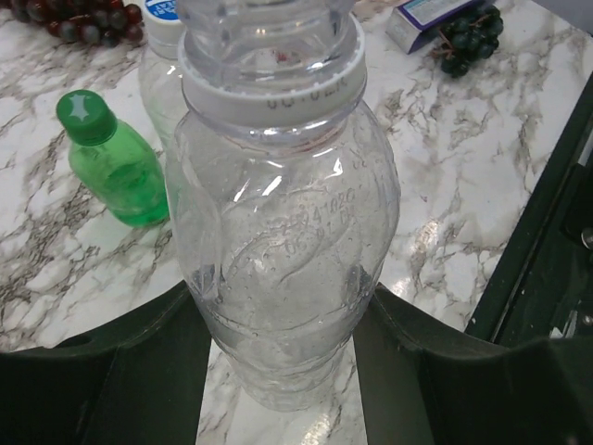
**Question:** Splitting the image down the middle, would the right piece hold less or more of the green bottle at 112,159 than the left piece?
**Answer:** less

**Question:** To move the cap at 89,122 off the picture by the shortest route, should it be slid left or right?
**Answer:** left

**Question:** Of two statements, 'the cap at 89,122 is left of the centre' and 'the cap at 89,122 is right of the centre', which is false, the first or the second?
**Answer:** the second

